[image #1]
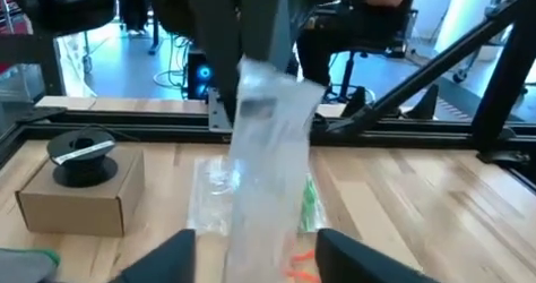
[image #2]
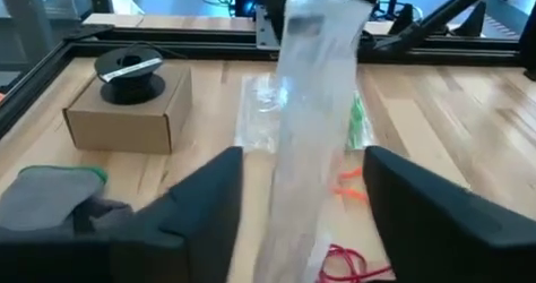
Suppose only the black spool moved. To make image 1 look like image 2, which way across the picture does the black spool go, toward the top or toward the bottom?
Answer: toward the top
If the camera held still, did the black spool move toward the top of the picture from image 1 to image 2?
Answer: yes
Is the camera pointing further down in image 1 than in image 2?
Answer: no
